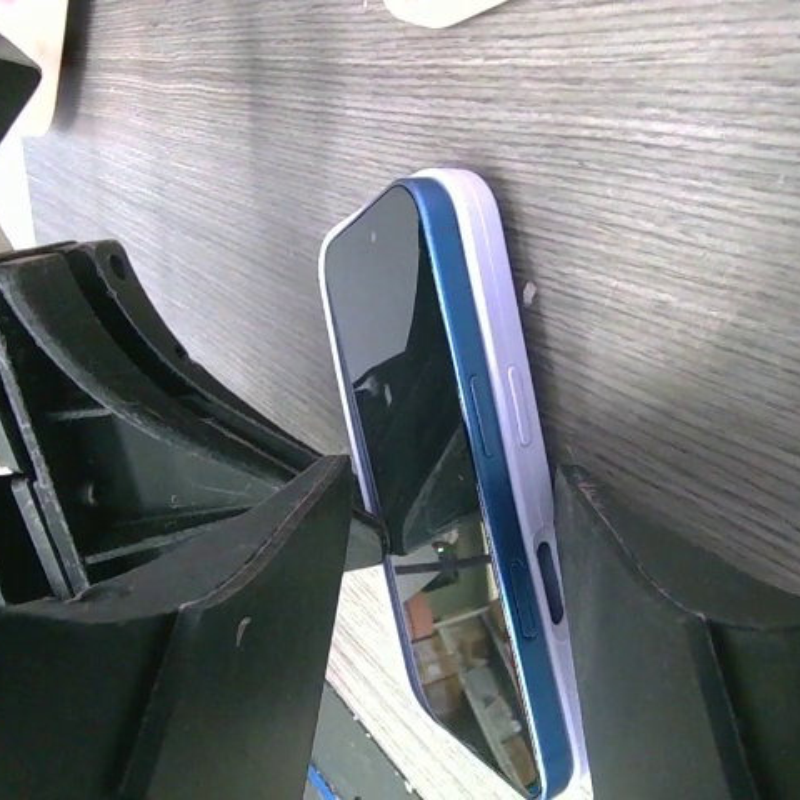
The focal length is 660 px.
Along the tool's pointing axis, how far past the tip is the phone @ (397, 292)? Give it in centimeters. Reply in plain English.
I'd say 3.5cm.
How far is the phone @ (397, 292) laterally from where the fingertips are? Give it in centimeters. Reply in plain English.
1.2cm to the left to line up with the phone @ (397, 292).
